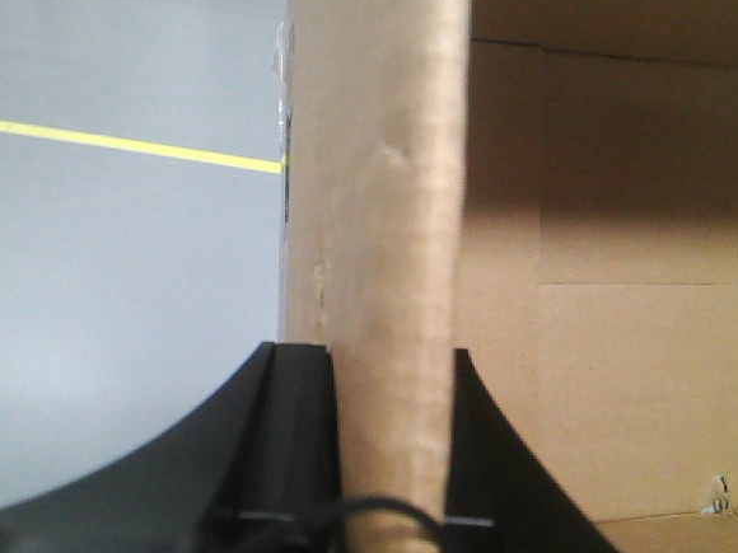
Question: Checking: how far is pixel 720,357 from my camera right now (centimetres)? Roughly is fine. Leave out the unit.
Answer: 37

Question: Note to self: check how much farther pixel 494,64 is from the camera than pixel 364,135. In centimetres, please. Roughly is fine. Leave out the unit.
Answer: 23

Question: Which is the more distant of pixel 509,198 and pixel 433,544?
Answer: pixel 509,198

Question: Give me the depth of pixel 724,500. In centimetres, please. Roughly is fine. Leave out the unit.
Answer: 37

